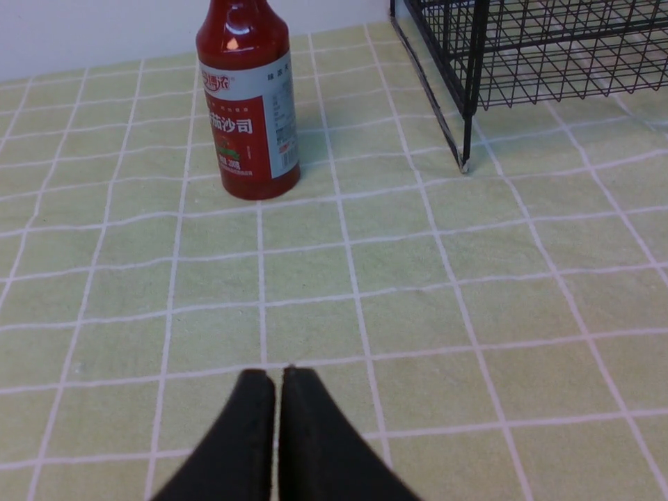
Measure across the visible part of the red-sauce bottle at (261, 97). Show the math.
Real size ≈ 4.8 cm
Opposite edges: (207, 102), (292, 95)
Size in the image = √((292 - 207)² + (102 - 95)²) = 85 px
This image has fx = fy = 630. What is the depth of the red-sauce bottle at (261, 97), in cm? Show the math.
Distance from the camera = focal length × real size / size in the image = 630 × 4.8 / 85 = 35.6 cm
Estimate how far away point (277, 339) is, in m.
0.301
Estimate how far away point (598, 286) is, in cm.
30.2
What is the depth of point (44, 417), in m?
0.284
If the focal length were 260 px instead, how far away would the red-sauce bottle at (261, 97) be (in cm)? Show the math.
Distance from the camera = focal length × real size / size in the image = 260 × 4.8 / 85 = 14.7 cm
